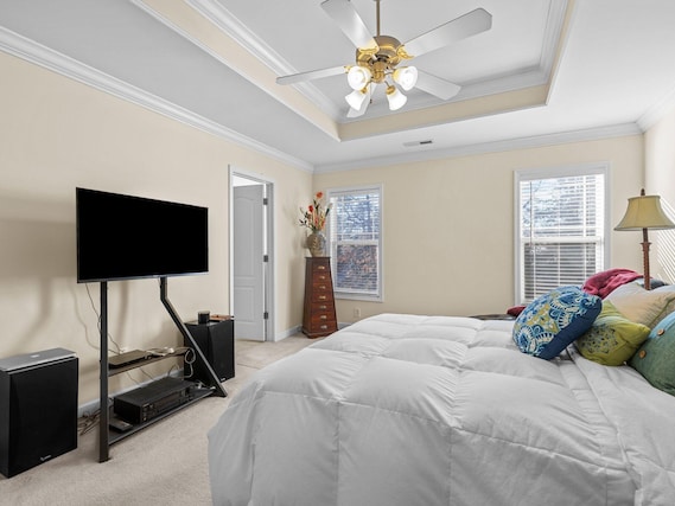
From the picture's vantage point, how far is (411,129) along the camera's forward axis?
3.85m

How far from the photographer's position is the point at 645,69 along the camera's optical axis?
259 cm

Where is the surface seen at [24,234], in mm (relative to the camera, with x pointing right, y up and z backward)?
(-2044, 124, -2216)

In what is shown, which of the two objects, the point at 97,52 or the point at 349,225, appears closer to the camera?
the point at 97,52

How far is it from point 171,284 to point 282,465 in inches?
94.2

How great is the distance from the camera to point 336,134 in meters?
4.14

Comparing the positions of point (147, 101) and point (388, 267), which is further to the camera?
point (388, 267)

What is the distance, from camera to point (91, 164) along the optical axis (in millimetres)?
2590

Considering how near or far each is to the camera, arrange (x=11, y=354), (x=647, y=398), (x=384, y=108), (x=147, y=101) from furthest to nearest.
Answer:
(x=384, y=108)
(x=147, y=101)
(x=11, y=354)
(x=647, y=398)

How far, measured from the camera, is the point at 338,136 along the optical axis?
166 inches

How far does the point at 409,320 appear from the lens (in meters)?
2.48

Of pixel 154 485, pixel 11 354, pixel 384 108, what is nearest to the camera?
pixel 154 485

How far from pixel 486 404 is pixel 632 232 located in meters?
3.69

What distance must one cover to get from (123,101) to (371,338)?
2.74 meters

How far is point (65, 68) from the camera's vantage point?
93.3 inches

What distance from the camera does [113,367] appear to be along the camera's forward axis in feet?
7.81

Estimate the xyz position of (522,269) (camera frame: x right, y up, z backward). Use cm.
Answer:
(223, -20, -419)

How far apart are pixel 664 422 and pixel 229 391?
2873 mm

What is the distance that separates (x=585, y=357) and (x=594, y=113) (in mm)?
2964

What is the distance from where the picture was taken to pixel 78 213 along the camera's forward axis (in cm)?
205

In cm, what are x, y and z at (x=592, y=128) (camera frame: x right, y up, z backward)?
(281, 137, -384)

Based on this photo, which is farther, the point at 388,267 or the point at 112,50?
the point at 388,267

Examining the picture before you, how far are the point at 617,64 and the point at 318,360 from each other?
9.77ft
